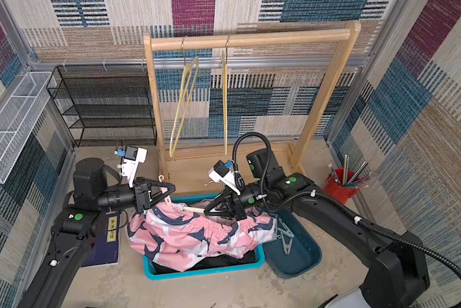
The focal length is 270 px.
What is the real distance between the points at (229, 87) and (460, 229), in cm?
80.3
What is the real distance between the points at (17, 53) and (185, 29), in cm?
56.1
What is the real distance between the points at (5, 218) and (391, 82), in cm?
129.8
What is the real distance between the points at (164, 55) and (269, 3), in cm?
37.3
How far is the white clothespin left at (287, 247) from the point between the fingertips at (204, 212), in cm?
36.2
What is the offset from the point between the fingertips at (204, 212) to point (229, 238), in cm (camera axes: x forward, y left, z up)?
-0.3, -6.5, -6.9
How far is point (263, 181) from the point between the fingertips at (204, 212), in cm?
18.5
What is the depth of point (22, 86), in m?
0.881
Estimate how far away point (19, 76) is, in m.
0.901
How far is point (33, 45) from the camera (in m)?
0.911
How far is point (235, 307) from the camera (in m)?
0.804
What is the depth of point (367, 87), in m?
1.010
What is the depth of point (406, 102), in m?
0.824
